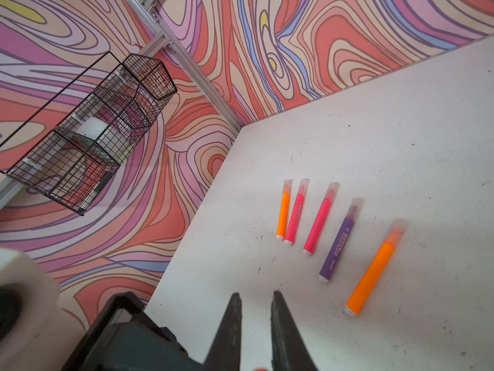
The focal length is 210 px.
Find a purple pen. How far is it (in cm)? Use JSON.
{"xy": [335, 249], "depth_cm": 32.0}
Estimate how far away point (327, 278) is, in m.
0.31
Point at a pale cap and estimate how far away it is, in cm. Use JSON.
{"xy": [355, 206], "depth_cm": 34.6}
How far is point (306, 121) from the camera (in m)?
0.58
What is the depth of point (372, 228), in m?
0.31
